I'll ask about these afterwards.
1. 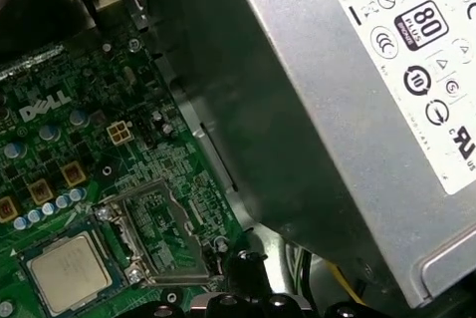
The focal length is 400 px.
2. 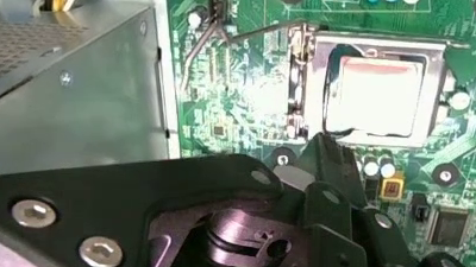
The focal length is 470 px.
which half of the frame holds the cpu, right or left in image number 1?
left

